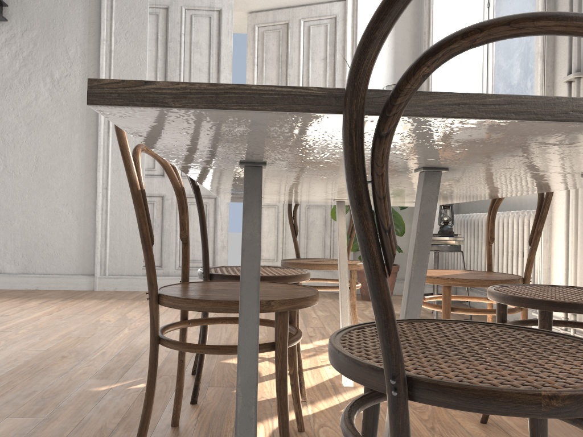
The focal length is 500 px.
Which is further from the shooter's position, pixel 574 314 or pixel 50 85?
pixel 50 85

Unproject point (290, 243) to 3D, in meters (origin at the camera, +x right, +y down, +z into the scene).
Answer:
(-0.01, 0.21, 4.98)

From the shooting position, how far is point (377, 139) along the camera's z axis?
551 millimetres

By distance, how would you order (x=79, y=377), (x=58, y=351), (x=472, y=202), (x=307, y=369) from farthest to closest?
1. (x=472, y=202)
2. (x=58, y=351)
3. (x=307, y=369)
4. (x=79, y=377)

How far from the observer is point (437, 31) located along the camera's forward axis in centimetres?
450

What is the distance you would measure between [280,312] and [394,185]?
0.53 metres

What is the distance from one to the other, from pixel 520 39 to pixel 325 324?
2709 mm

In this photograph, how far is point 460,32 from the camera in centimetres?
51

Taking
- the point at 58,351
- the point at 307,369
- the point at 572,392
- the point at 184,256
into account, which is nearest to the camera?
the point at 572,392

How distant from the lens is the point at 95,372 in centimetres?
210

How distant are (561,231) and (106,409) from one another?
2.20 metres

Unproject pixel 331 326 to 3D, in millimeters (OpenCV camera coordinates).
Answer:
(252, 654, 3170)

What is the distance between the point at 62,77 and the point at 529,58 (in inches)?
157

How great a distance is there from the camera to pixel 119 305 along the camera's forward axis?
3.80 meters

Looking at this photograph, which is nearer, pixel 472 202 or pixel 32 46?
pixel 472 202

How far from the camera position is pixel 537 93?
3.61 meters

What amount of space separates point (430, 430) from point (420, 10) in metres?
4.33

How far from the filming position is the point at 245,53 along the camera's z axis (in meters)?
42.4

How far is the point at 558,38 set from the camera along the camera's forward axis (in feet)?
8.41

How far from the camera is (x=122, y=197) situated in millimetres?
4678

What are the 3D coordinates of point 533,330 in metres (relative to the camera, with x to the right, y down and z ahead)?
(0.43, 0.19, 0.89)

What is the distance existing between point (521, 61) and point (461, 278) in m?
2.83

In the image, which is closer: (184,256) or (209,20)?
(184,256)
